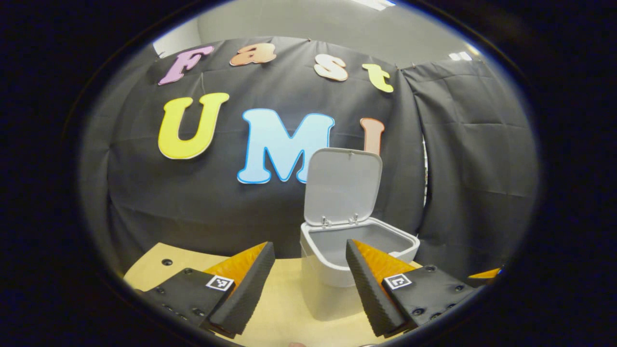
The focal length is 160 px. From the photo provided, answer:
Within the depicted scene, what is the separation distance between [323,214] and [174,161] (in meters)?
0.64

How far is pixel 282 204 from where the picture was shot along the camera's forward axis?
0.61 metres

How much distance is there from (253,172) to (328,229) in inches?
14.76

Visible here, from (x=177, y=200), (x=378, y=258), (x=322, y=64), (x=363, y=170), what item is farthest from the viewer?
(x=322, y=64)

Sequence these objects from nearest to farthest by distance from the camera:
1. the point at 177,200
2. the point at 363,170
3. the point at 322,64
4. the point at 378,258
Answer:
1. the point at 378,258
2. the point at 363,170
3. the point at 177,200
4. the point at 322,64

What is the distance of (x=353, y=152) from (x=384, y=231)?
9.59 inches

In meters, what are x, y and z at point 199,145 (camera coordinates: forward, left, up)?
(0.509, 0.439, 0.152)

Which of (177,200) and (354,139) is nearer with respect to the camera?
(177,200)

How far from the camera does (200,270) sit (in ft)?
1.32

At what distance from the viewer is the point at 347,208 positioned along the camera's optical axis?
1.297 feet

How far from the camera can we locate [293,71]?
60.0 cm

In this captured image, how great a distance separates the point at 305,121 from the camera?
62.2 centimetres

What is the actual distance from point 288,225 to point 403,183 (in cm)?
67.7

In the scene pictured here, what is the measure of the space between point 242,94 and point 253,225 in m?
0.65

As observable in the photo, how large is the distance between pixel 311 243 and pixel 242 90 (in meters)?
0.72

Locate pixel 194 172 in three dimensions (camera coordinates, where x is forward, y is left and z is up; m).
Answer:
(0.509, 0.454, 0.029)

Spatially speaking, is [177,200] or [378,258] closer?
[378,258]

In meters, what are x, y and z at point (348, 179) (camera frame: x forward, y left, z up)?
(0.382, -0.108, -0.003)

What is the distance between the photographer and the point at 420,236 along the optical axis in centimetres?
69.1

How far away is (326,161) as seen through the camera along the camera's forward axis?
0.36 meters

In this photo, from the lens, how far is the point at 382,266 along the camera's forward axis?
3.40 inches

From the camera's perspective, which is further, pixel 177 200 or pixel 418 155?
pixel 418 155

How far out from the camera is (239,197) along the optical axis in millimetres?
566
